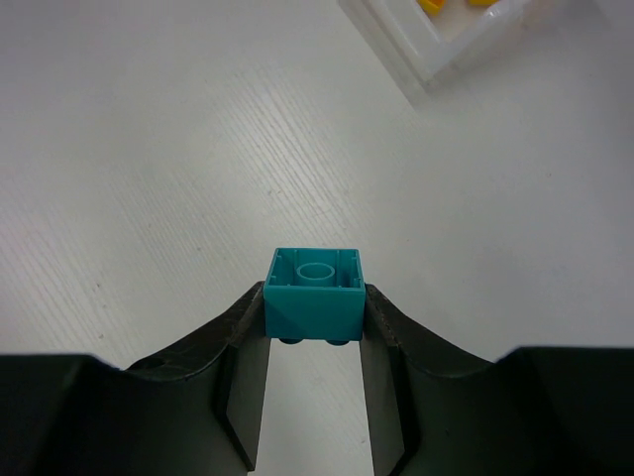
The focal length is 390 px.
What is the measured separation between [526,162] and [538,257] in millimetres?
84

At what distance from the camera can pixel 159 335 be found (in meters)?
0.272

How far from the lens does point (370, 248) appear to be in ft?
0.999

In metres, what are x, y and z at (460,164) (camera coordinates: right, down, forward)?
(0.124, -0.061, 0.329)

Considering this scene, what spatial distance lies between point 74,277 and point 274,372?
0.156m

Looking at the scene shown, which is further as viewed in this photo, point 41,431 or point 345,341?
point 345,341

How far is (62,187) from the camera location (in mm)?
283

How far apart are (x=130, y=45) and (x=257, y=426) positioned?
316 mm

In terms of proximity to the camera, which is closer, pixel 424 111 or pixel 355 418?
pixel 355 418

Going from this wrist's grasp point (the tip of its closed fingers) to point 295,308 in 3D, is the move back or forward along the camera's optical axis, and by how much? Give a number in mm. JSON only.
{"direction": "back", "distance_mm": 25}

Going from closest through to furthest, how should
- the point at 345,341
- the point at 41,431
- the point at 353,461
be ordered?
1. the point at 41,431
2. the point at 345,341
3. the point at 353,461

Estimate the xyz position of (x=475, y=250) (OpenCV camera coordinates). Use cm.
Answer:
(13.2, 1.1, 31.6)

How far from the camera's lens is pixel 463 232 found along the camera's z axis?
0.317 metres

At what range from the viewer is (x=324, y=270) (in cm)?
14.4

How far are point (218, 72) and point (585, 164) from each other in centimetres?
33.0

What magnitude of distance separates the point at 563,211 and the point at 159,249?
13.08 inches

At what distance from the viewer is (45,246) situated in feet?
0.898

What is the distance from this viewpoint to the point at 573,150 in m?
0.347

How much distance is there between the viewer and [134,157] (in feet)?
0.964

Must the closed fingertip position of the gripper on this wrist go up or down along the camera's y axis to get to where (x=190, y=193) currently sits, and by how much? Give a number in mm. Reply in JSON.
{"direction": "up", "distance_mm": 53}

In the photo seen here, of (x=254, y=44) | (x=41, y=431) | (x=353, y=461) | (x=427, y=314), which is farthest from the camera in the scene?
(x=254, y=44)

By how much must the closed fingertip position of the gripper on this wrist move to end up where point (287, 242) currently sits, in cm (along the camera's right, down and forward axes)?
(-2.0, -1.6, 14.8)

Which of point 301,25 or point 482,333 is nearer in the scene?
point 482,333

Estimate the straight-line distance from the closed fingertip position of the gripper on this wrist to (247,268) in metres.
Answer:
0.148

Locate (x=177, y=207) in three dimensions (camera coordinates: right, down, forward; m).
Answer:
(-0.101, -0.021, 0.291)

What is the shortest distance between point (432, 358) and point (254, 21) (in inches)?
13.19

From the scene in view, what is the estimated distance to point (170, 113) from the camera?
11.97 inches
